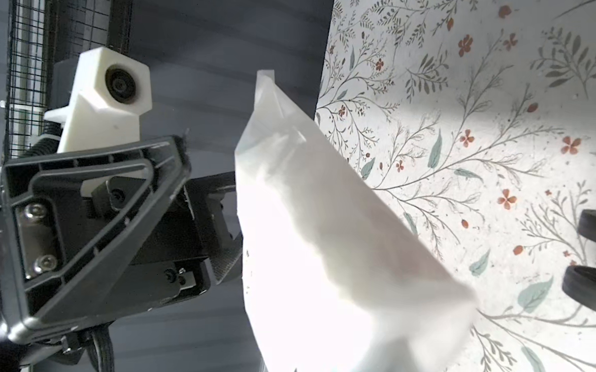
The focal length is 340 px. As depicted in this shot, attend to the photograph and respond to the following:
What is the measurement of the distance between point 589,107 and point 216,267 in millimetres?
250

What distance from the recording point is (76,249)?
149 millimetres

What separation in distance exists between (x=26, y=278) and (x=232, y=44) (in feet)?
1.55

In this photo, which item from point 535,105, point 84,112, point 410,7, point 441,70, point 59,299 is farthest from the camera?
point 410,7

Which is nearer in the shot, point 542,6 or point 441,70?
point 542,6

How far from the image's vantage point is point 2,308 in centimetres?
14.2

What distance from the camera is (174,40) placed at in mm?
518

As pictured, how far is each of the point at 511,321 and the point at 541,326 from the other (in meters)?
0.02

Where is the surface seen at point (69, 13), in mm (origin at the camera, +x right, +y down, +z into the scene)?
(-275, -197, 455)

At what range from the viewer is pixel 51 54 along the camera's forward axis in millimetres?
457

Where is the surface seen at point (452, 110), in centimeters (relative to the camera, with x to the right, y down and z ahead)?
(14.1, -6.4, 29.7)

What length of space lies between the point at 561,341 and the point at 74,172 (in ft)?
0.92

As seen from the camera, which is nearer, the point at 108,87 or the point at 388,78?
the point at 108,87

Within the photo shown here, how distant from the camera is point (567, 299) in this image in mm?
199

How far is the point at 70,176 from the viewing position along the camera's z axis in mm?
148

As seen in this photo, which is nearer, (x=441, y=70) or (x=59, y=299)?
(x=59, y=299)

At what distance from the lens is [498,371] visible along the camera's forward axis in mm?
236

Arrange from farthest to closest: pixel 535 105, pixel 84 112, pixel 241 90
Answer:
pixel 241 90 → pixel 535 105 → pixel 84 112

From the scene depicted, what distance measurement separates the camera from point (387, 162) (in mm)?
378

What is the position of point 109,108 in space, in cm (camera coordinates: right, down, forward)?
(-10.2, -4.0, 20.2)

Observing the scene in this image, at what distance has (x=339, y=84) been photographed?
0.49 metres

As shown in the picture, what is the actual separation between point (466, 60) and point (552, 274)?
0.587 feet

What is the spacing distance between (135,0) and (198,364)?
569 mm
